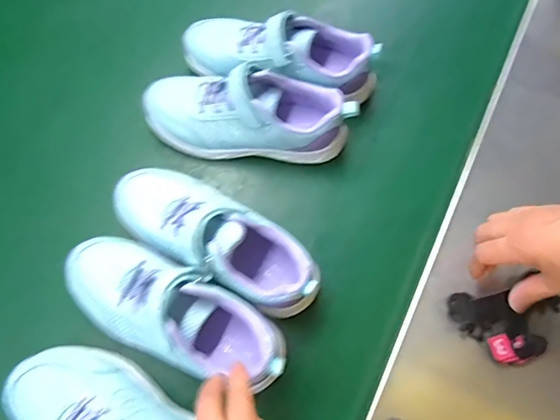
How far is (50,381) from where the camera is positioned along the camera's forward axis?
0.389 metres

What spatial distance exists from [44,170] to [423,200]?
853 mm

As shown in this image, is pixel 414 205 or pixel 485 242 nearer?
pixel 485 242

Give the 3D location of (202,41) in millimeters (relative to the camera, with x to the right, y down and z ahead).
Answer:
(-96, -208, 514)

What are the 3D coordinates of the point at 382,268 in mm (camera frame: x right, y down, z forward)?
(119, 68, 488)

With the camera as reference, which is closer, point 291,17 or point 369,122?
point 291,17

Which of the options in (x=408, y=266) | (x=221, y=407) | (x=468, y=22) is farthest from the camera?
(x=468, y=22)

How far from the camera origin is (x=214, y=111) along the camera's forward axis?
0.470 metres

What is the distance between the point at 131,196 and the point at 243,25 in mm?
251

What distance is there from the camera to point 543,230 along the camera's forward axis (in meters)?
0.338

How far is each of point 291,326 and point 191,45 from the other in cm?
36.0

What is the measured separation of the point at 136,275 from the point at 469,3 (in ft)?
1.941

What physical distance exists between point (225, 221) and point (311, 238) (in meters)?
0.121

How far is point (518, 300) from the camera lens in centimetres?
37.4

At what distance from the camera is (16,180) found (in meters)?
0.919

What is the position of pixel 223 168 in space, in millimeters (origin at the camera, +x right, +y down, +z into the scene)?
(-69, -51, 509)

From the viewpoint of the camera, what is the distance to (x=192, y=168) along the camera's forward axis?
1.689 feet

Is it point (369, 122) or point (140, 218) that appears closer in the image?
point (140, 218)

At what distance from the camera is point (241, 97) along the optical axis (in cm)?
44.5

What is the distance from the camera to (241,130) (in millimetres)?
473

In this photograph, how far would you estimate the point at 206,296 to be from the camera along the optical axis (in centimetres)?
39.0

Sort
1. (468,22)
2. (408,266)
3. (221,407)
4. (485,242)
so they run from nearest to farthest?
(221,407) < (485,242) < (408,266) < (468,22)

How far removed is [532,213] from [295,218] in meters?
0.235
